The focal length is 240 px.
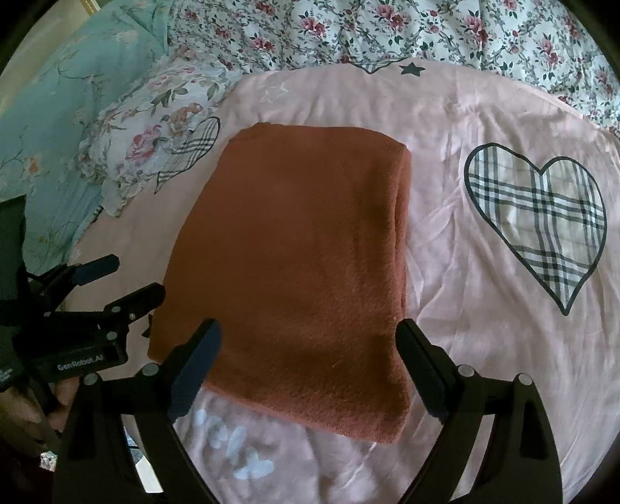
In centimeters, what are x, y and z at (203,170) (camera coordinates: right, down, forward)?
(-16.6, -13.8, 33.7)

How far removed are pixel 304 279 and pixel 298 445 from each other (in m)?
0.13

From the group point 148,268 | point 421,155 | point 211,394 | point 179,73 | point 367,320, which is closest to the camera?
point 367,320

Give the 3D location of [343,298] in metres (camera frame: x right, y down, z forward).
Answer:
(0.023, 0.026, 0.148)

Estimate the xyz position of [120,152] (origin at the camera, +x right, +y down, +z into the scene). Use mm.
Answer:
(-414, -231, 368)

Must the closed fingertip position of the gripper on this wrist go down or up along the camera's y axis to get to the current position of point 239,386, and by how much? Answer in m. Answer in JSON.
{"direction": "down", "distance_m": 0.051}

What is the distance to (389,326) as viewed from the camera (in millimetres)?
134

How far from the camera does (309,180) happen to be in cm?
20.7

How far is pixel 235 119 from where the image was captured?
0.35 metres

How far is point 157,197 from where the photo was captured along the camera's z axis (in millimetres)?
358

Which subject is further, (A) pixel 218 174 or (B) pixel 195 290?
(A) pixel 218 174

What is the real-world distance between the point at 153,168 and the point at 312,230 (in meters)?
0.45

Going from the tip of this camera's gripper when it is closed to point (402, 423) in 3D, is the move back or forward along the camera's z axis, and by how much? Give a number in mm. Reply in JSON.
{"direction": "back", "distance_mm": 28}

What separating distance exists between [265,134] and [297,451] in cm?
32.3

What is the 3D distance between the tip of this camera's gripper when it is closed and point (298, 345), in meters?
0.02

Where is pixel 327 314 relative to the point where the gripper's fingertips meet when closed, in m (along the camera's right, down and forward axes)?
(0.011, -0.001, 0.016)

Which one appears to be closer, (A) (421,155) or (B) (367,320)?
(B) (367,320)

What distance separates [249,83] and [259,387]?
0.51 meters

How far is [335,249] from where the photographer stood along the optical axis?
0.549 feet

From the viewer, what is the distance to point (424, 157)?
21.9 cm

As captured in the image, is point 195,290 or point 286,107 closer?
point 195,290

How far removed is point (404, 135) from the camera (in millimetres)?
233

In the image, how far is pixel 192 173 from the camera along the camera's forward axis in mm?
348

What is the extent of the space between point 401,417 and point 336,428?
0.04 meters

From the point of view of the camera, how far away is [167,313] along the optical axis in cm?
18.6

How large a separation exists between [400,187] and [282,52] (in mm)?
406

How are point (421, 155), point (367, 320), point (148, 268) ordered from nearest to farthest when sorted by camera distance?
point (367, 320)
point (421, 155)
point (148, 268)
